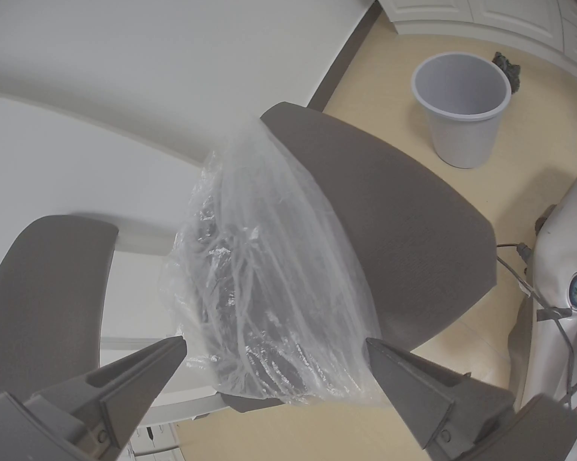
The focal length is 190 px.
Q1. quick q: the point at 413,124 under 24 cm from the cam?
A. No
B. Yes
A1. A.

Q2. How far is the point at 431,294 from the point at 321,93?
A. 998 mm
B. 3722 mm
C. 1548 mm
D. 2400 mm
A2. A.

